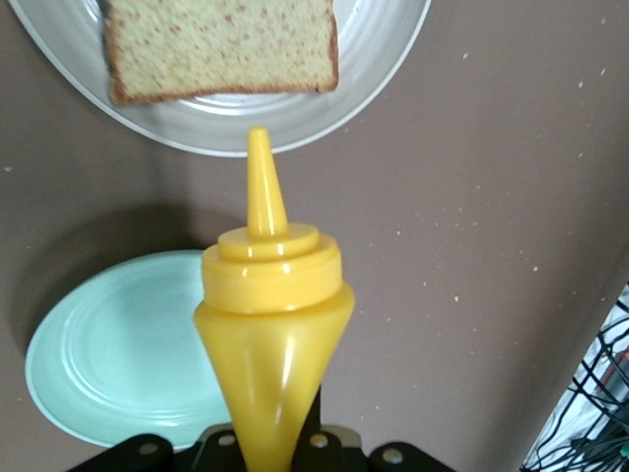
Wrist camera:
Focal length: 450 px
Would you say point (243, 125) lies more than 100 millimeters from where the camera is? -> Yes.
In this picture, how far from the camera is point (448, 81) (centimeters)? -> 29.7 centimeters.
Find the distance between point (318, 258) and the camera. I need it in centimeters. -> 10.8 centimeters.
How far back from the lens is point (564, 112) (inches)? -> 13.5 inches.
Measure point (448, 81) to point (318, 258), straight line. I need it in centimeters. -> 23.5 centimeters.
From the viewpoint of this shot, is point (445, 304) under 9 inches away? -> No.
